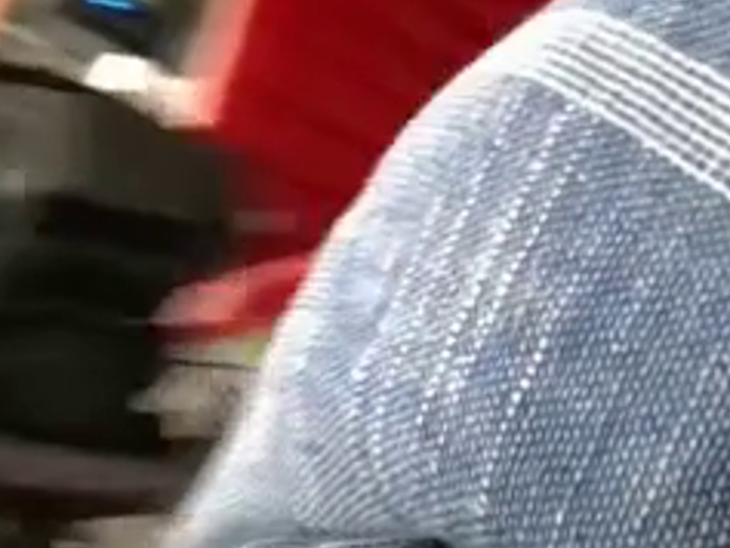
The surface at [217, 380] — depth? 29.2 centimeters
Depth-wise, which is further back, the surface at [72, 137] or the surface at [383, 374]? the surface at [72, 137]
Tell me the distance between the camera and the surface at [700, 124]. 7.8 centimeters
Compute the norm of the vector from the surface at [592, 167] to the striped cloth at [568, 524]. 2.8 centimeters
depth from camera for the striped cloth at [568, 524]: 7.3 centimeters
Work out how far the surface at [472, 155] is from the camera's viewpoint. 8.5 centimeters
